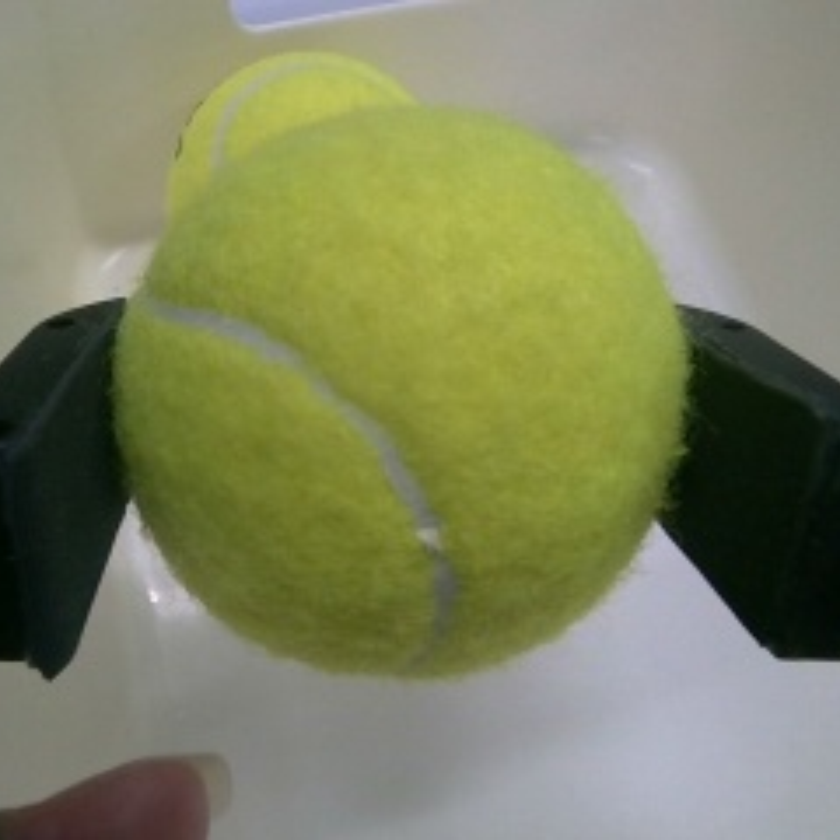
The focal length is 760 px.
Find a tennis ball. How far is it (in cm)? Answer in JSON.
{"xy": [400, 348], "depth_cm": 7.5}
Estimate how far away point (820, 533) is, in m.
0.079
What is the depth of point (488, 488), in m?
0.077
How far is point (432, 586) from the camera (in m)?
0.080
